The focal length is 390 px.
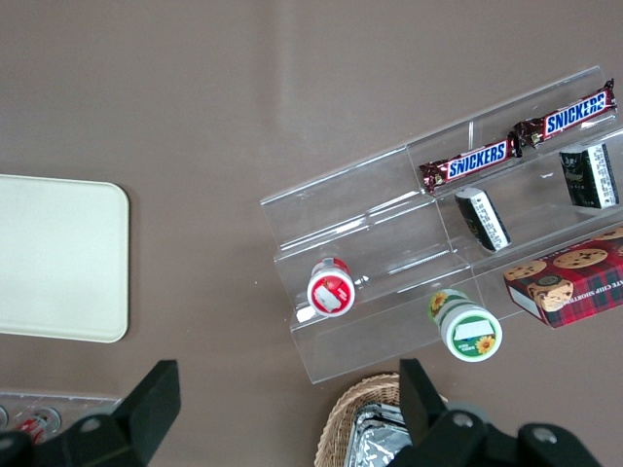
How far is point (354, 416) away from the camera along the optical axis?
1.920 feet

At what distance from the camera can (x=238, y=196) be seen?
580 mm

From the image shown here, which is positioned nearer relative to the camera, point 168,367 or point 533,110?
point 168,367

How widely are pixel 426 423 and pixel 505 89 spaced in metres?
0.56

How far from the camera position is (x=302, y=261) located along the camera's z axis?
0.58 metres

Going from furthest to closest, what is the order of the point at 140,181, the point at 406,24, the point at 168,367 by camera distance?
the point at 140,181 → the point at 406,24 → the point at 168,367

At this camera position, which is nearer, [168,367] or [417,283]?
[168,367]

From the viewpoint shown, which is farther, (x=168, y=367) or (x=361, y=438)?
(x=361, y=438)

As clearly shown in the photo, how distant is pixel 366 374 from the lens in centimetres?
61.3

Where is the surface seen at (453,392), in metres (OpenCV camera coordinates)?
(0.215, 0.257, 0.615)

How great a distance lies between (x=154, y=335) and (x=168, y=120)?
33.6 centimetres

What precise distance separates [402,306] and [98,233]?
0.48 meters

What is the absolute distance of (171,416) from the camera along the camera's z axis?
0.14 m

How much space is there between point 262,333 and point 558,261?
416mm

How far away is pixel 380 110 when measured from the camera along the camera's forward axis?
1.819 feet

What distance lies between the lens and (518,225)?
0.56 m

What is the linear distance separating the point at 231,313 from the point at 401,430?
30.1cm

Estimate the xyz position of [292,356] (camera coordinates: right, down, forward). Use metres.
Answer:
(-0.040, 0.201, 0.614)

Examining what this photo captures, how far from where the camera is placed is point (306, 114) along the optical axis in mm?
559

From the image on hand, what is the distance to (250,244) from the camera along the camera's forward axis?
59.0cm

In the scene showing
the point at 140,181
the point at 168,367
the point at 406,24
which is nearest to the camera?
the point at 168,367

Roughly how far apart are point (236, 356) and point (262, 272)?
0.476 ft

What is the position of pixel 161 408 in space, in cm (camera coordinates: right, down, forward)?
(-5.1, 5.8, 12.7)
